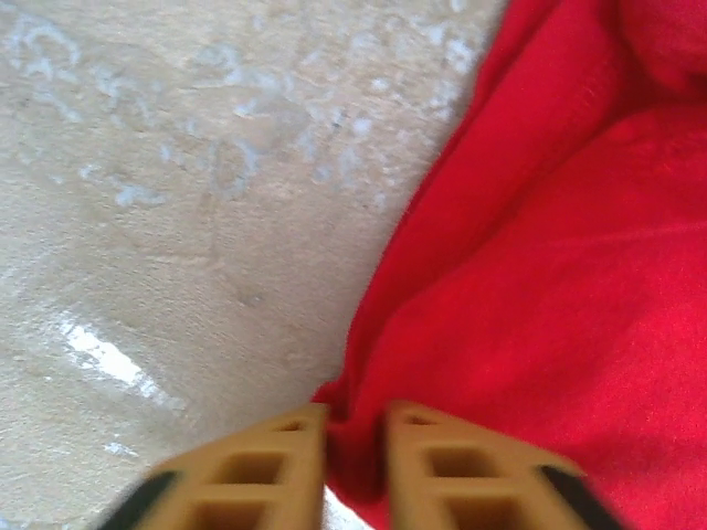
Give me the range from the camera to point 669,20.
8.4 centimeters
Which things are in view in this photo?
A red cloth, a glossy beige mottled surface and two yellowish gripper fingers are in view.
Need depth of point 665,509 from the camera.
10.7 centimeters
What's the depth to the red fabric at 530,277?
9.5 centimeters
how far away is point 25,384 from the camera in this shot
8.6 centimeters
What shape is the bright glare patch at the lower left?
An elongated diagonal streak
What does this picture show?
A gripper with two yellowish fingers is pinching the edge of a red cloth lying on a shiny beige surface.
